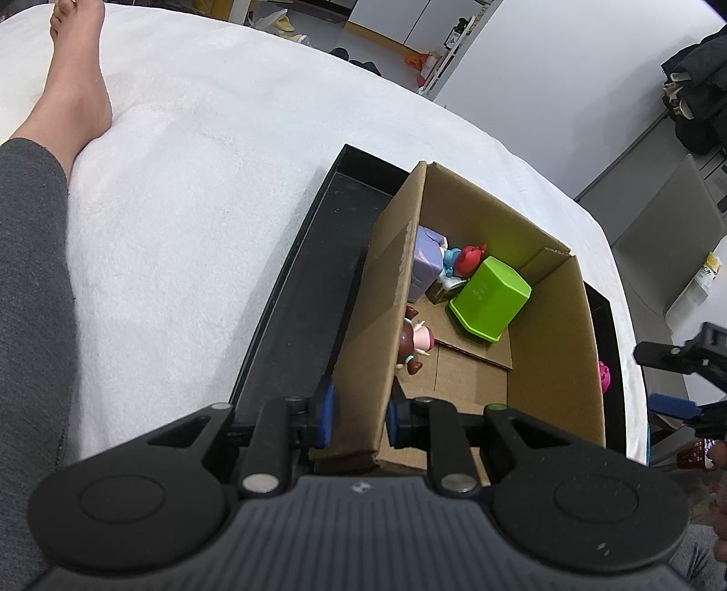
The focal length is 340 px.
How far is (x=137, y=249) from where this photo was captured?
0.660 ft

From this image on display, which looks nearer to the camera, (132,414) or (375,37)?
(132,414)

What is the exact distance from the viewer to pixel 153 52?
0.329 meters

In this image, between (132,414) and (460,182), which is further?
(460,182)

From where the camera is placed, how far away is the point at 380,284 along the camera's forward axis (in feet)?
0.590

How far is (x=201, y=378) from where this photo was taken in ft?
0.606

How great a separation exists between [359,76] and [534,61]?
42.45 inches

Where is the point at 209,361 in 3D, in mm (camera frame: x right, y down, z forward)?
(-95, 33, 191)

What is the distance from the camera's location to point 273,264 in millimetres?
241

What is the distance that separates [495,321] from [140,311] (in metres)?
0.251

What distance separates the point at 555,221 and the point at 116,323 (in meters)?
0.611

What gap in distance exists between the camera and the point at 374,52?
177.5cm

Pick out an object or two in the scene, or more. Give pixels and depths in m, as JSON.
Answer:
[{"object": "green container", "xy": [491, 298], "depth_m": 0.235}, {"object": "cardboard box", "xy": [552, 346], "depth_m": 0.230}, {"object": "white bedspread", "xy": [218, 191], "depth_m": 0.253}]

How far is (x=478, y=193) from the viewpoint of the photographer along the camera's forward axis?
223mm

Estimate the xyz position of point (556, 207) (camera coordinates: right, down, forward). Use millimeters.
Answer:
(354, -186, 540)

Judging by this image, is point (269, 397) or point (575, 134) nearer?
point (269, 397)

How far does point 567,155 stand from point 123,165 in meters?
1.703

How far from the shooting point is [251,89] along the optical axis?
0.354m
